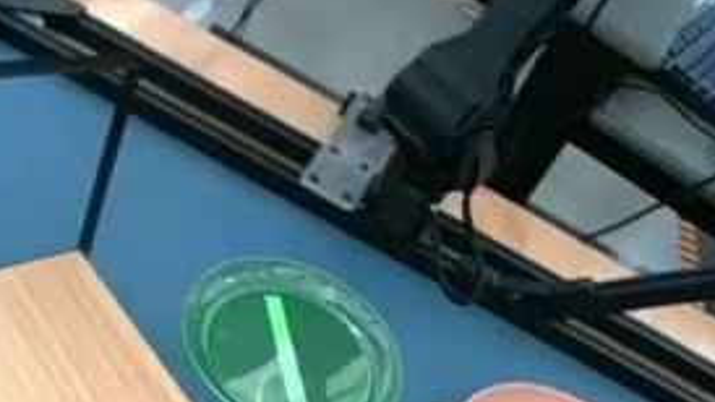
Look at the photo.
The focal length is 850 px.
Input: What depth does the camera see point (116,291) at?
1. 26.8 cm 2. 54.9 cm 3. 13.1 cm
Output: 2.
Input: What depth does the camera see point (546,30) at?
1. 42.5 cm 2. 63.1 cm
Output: 2.
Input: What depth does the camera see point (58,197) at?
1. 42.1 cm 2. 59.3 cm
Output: 2.
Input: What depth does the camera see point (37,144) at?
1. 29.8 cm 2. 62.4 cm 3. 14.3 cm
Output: 2.
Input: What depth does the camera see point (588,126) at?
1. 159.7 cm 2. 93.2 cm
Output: 2.
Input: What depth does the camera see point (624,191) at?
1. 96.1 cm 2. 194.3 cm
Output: 1.
